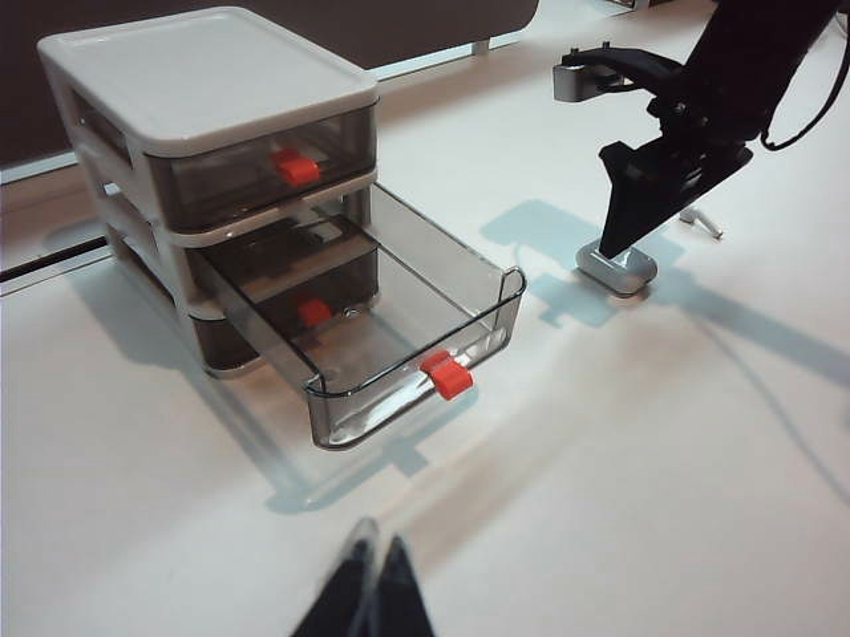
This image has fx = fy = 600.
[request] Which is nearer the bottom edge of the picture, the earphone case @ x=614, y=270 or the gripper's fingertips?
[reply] The gripper's fingertips
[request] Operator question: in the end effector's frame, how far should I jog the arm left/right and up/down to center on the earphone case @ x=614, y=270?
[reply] 138 millimeters to the right, then 106 millimeters down
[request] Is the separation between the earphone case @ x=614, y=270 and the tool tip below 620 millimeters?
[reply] Yes
